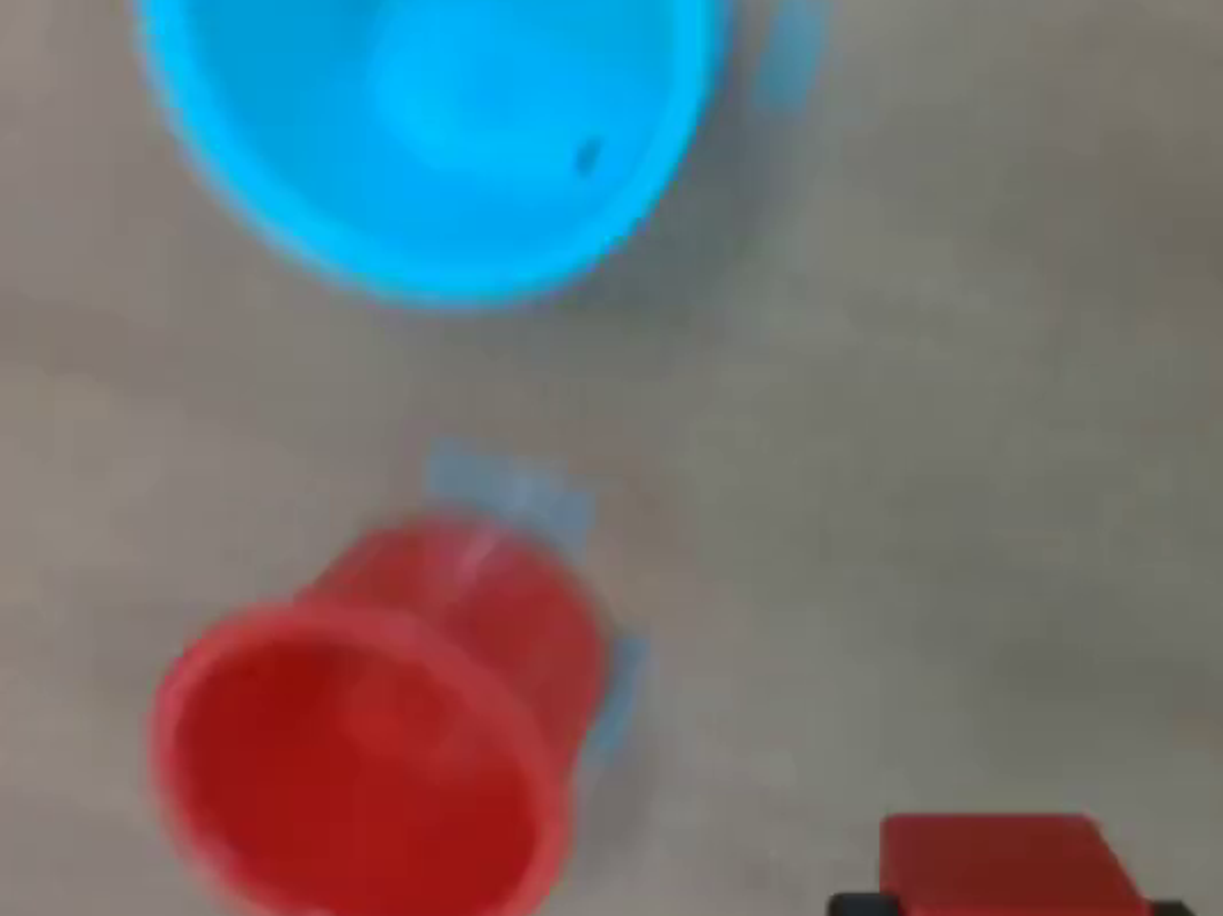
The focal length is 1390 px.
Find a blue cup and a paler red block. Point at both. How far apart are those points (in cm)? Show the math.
Blue cup: pixel (440, 120), depth: about 31.0 cm
Paler red block: pixel (1024, 914), depth: about 14.2 cm
Difference in the image plane: about 15.6 cm
Depth difference = 31.0 - 14.2 = 16.8 cm
Straight-line distance = sqrt(difference in the image plane^2 + depth difference^2) = sqrt(15.6^2 + 16.8^2) = 22.9 cm
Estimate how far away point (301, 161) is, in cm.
26.7
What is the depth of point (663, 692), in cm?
37.0
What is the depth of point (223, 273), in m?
0.343
